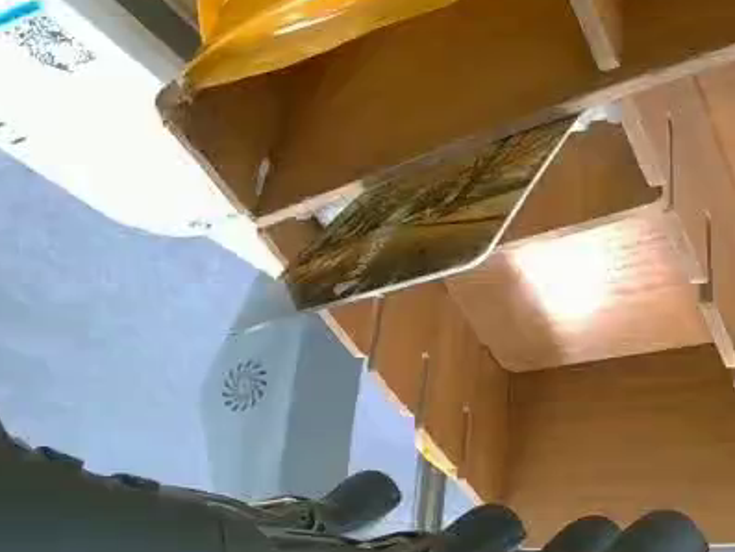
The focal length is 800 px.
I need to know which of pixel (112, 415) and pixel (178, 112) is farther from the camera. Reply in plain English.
Ranking pixel (112, 415) and pixel (178, 112) by depth, the farther comes out as pixel (112, 415).
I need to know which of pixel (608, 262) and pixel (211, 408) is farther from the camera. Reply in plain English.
Ranking pixel (608, 262) and pixel (211, 408) by depth, the farther comes out as pixel (211, 408).
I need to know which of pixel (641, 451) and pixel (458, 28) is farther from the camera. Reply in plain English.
Ranking pixel (641, 451) and pixel (458, 28) by depth, the farther comes out as pixel (641, 451).
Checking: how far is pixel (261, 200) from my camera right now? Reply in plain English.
The distance from the camera to pixel (261, 200) is 20.3 centimetres.
